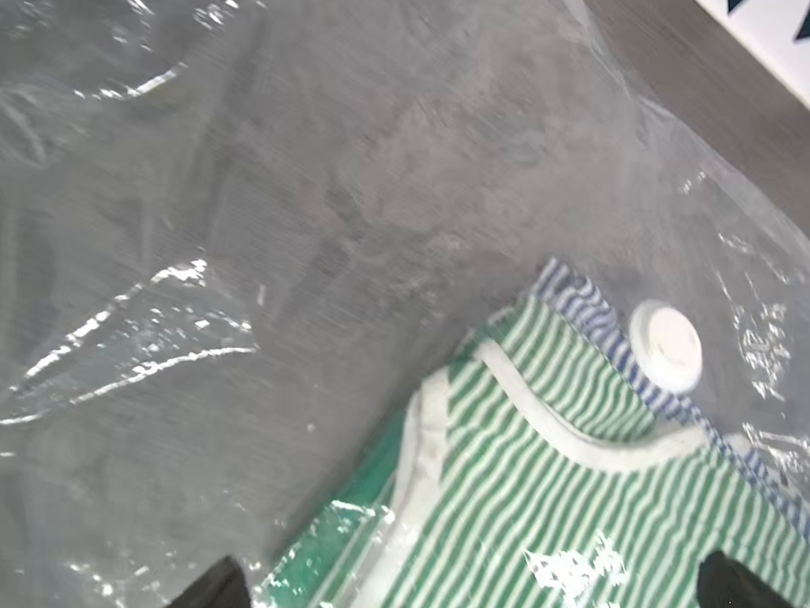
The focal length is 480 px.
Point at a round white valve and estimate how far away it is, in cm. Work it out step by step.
Location: (664, 339)
Edges: (665, 305), (665, 390)
Apparent size = 390 − 305 = 85 px
Actual size ≈ 5.4 cm
Distance from the camera = focal length × actual size / apparent size = 480 × 5.4 / 85 = 30.5 cm
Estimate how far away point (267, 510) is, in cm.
22.8
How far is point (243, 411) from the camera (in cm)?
23.1
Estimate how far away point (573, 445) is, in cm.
24.5
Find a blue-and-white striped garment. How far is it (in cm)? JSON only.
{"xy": [565, 288], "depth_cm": 30.7}
